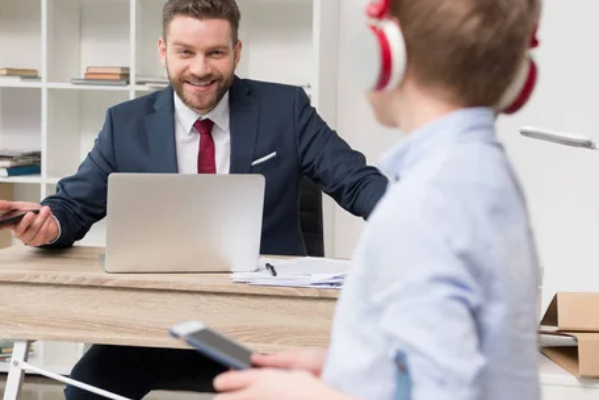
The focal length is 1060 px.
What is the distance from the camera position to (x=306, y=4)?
4551mm

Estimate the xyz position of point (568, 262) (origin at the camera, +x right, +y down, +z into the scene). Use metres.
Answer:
(1.12, 0.26, 4.44)

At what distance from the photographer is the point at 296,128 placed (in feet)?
9.42

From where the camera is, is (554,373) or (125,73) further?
(125,73)

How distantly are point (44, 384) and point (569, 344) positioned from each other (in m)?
2.67

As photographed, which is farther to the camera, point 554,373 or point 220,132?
point 220,132

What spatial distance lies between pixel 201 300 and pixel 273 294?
5.8 inches

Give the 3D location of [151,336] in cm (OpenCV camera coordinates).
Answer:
(-30, 28, 216)

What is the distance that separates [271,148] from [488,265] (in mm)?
1855

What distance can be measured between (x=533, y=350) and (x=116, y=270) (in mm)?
1284

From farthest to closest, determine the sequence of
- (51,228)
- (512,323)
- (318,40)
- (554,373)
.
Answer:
1. (318,40)
2. (51,228)
3. (554,373)
4. (512,323)

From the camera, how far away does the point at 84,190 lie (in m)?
2.72

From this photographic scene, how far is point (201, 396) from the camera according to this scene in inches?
167

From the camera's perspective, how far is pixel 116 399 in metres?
2.34

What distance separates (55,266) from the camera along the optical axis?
2.28m

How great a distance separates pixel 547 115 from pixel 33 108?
2.26 metres

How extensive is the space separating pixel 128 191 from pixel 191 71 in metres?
0.65

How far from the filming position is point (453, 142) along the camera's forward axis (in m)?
1.02

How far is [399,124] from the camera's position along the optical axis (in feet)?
3.57

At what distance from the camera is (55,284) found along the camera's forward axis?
7.12 ft

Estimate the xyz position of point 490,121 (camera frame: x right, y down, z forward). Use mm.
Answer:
(189, -77, 1048)

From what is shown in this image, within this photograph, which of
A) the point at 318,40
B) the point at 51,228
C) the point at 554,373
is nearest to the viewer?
the point at 554,373

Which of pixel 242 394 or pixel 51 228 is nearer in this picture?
pixel 242 394
